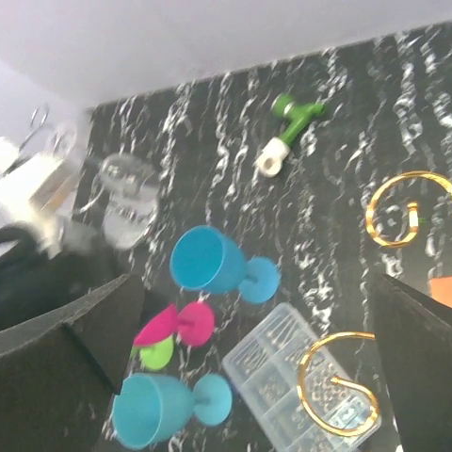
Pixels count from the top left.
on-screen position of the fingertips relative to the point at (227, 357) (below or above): above
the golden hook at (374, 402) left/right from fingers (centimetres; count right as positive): +14.4
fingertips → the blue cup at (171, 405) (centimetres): 41.8
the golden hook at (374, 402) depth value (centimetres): 50.1
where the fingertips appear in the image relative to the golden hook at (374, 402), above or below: above
